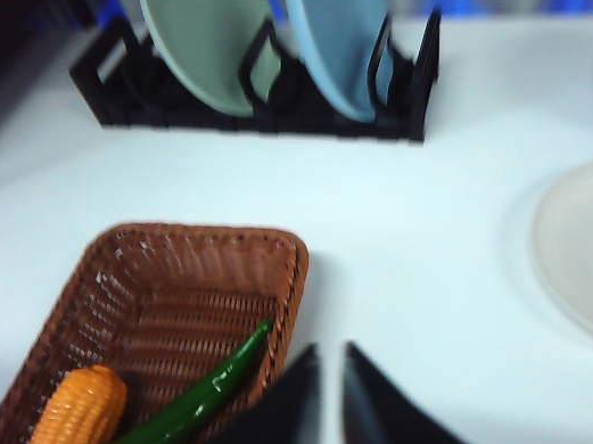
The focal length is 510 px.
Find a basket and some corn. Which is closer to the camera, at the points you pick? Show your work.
Basket: pixel (159, 298), depth ≈ 46.2 cm
Corn: pixel (81, 414), depth ≈ 35.2 cm
Compare the depths: 35.2 < 46.2
Closer: corn
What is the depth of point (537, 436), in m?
0.362
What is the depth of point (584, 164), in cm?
46.1
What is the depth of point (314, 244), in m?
0.494
